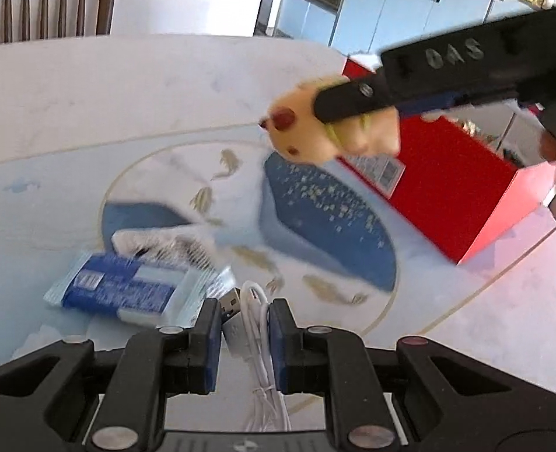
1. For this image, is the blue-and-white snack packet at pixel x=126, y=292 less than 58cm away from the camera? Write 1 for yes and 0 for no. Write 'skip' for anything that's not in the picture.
1
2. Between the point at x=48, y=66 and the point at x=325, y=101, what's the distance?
Approximately 43.7cm
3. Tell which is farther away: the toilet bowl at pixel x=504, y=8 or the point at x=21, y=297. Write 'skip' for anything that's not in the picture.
skip
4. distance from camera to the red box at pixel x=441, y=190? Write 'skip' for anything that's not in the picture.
Approximately 37.6cm
